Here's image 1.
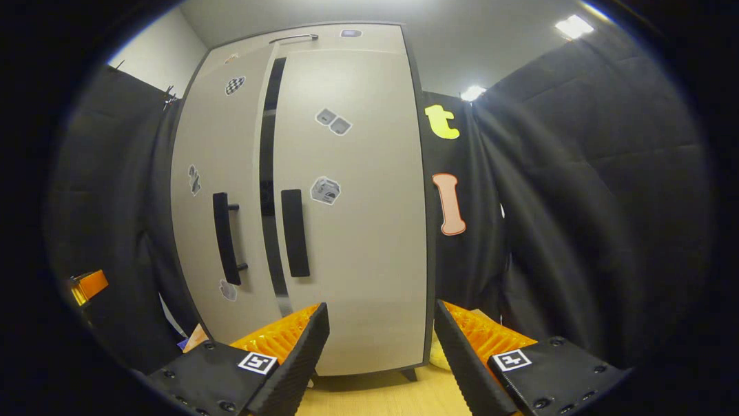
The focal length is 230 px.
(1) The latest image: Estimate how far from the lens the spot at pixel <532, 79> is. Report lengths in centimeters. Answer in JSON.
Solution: {"estimate_cm": 60.2}
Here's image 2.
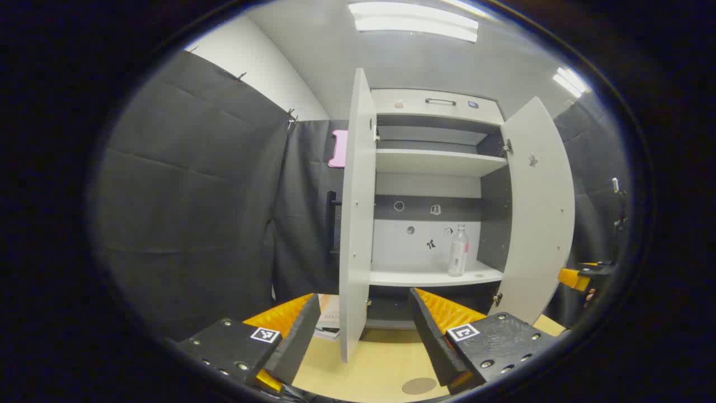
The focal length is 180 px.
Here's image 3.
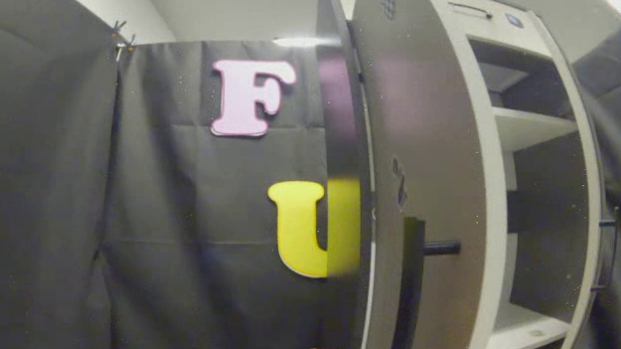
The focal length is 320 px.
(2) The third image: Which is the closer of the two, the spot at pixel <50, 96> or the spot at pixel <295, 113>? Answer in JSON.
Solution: {"estimate": "spot at pixel <50, 96>"}
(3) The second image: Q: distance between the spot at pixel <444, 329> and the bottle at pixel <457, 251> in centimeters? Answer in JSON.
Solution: {"estimate_cm": 53.2}
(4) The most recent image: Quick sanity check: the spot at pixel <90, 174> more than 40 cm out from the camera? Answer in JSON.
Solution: {"estimate": true}
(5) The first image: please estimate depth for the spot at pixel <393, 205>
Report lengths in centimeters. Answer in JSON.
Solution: {"estimate_cm": 33.7}
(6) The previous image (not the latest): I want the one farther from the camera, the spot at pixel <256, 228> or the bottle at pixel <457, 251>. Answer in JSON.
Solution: {"estimate": "spot at pixel <256, 228>"}
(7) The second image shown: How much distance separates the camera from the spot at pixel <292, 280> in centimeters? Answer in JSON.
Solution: {"estimate_cm": 104.4}
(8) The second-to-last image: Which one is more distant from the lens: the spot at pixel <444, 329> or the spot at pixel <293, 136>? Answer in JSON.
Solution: {"estimate": "spot at pixel <293, 136>"}
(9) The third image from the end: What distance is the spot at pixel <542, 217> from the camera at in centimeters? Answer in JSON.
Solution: {"estimate_cm": 71.3}
